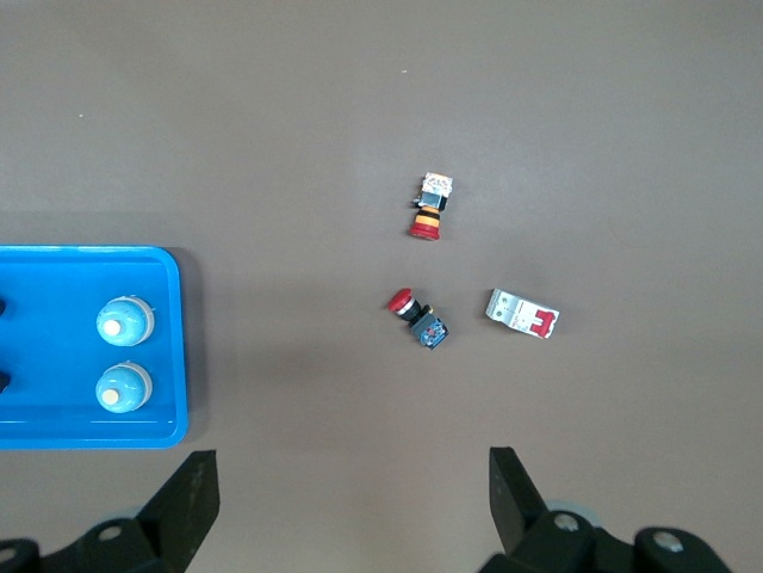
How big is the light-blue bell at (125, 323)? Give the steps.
Physical span ≈ 6.1 cm
Edge pixels: (125, 296), (125, 345)
Span in pixels = 345 − 296 = 49 px
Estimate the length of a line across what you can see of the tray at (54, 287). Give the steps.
Physical span ≈ 26.3 cm
Edge pixels: (94, 246), (94, 448)
Span in pixels = 448 − 246 = 202 px
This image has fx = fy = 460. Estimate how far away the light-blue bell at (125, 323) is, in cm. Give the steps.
Distance from the camera = focal length × physical span ÷ span in pixels = 460 × 6.1 ÷ 49 = 57.3 cm
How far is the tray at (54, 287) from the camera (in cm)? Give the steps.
Distance from the camera = focal length × physical span ÷ span in pixels = 460 × 26.3 ÷ 202 = 59.9 cm
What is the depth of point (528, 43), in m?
0.56
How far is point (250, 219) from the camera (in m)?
0.59
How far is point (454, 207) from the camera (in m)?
0.59
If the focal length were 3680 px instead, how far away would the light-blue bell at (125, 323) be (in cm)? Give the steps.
Distance from the camera = focal length × physical span ÷ span in pixels = 3680 × 6.1 ÷ 49 = 458.1 cm
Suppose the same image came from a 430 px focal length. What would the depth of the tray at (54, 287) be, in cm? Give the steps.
Distance from the camera = focal length × physical span ÷ span in pixels = 430 × 26.3 ÷ 202 = 56.0 cm
